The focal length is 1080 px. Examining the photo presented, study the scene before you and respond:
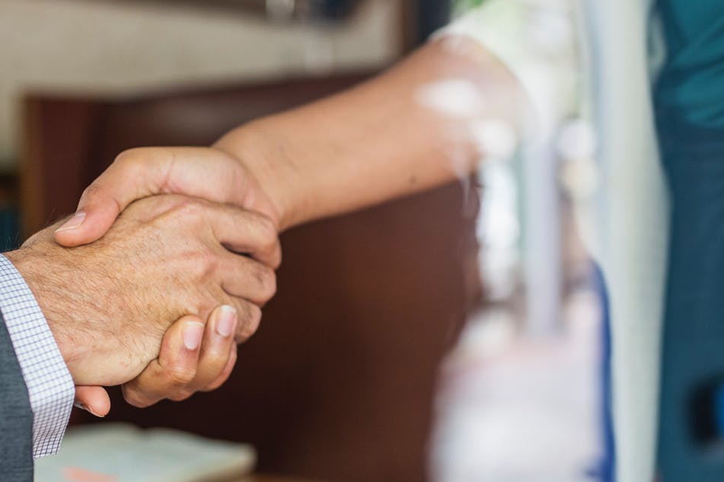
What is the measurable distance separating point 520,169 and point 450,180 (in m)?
0.06

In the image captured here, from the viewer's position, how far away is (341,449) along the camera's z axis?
1.07 metres

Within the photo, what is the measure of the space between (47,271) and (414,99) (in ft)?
1.09

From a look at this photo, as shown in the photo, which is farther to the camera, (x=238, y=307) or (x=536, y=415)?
(x=536, y=415)

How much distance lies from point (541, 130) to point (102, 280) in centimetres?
37

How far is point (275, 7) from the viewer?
192cm

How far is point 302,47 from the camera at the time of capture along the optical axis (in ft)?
6.45

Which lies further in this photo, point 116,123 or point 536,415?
point 116,123

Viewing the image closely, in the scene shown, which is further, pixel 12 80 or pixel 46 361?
pixel 12 80

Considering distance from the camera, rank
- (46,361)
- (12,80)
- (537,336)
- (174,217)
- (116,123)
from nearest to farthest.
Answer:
(46,361) → (174,217) → (537,336) → (116,123) → (12,80)

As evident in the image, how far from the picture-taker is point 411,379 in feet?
3.33

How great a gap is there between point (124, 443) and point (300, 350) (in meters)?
0.20

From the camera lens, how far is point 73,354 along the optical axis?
61 centimetres

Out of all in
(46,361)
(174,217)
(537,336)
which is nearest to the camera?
(46,361)

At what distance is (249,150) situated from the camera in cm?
79

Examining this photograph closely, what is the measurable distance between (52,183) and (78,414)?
0.73 meters

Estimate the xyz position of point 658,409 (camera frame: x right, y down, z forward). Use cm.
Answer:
(22, 12, 77)

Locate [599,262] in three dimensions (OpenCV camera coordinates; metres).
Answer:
(0.18, 0.02, 0.80)

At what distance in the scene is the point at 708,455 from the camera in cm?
74

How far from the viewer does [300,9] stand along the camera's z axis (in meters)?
1.95

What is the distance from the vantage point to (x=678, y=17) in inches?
29.2

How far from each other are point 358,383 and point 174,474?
195 millimetres

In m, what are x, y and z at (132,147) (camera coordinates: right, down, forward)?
(-0.16, -0.07, 0.78)
